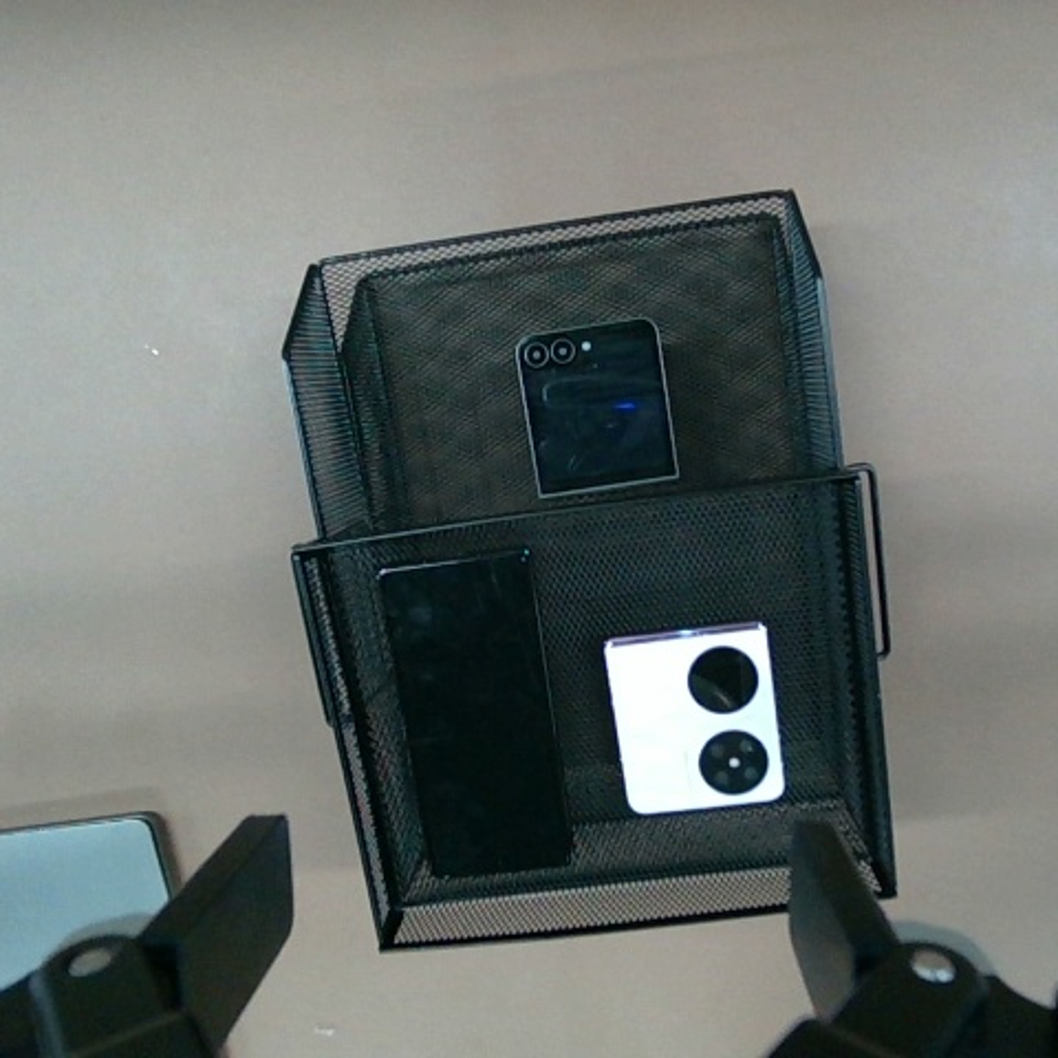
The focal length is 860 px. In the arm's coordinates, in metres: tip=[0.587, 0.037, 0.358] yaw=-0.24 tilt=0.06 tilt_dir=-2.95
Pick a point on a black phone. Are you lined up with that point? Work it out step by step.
Black phone: at (459, 618)
Going straight down, the gripper lands at: (614, 547)
Gap right in the image ~ -0.068 m
Gap up in the image ~ -0.013 m
Image right, in the arm's axes = (cos(yaw), sin(yaw)) = (cos(-0.24), sin(-0.24)) = (0.971, -0.238)
Image up, in the arm's axes = (-sin(yaw), cos(yaw)) = (0.238, 0.971)
Move = gap right * image right + gap up * image up = -0.068 * (0.971, -0.238) + (-0.013) * (0.238, 0.971) = (-0.069, 0.004) m
New position = tip + move = (0.587, 0.037) + (-0.069, 0.004) = (0.518, 0.041) m
Length of the move = sqrt((-0.069)**2 + 0.004**2) = 0.069 m
Lined up (within 0.02 m)? 0.069 >= 0.02, so no
